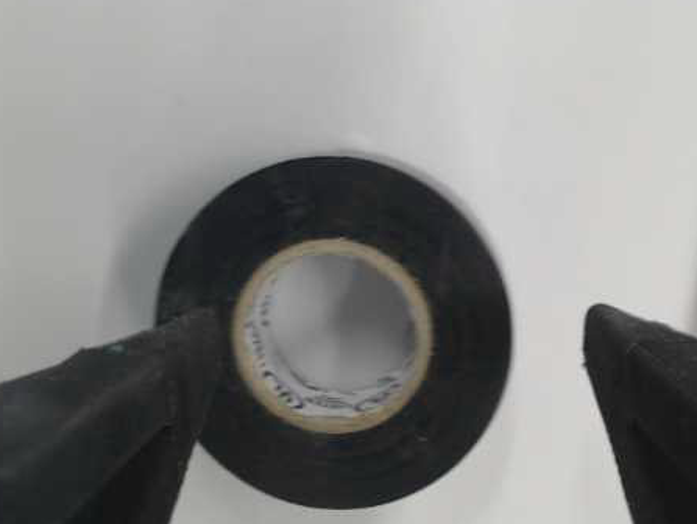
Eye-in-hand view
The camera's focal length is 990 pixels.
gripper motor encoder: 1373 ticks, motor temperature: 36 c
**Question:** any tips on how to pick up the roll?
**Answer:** put one finger in the hole and the other outside, then squeeze gently on the ring.

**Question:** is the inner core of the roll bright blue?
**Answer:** no, the core is tan cardboard with a whitish printed inside.

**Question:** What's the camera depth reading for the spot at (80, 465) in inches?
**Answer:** 4.5 inches.

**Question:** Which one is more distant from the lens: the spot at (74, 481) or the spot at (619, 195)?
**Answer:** The spot at (619, 195).

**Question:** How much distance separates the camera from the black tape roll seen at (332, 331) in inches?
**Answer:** 7.7 inches.

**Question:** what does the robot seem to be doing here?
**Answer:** it looks like the gripper is lining up to grab a roll of tape.

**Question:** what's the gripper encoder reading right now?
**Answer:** the gripper motor encoder reads 1373 ticks.

